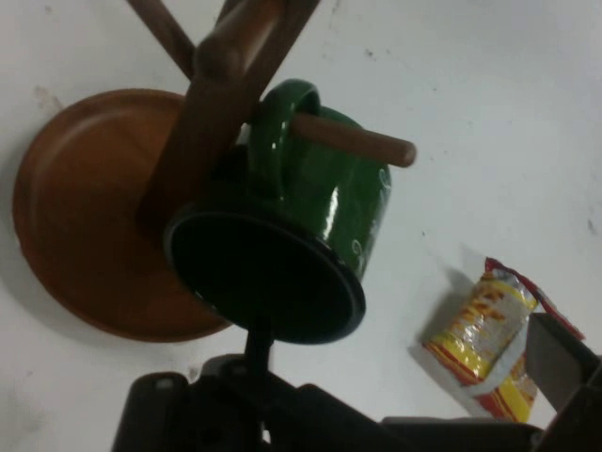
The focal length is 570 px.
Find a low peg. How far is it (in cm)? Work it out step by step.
Location: (362, 142)
Endpoints: (292, 123), (415, 157)
Apparent size = sqrt((415 - 292)^2 + (157 - 123)^2) = 128 px
True size: about 4.6 cm
Depth = focal length * true size / apparent size = 570 * 4.6 / 128 = 20.5 cm
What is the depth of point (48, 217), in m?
0.296
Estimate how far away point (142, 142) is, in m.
0.337
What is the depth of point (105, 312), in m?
0.293
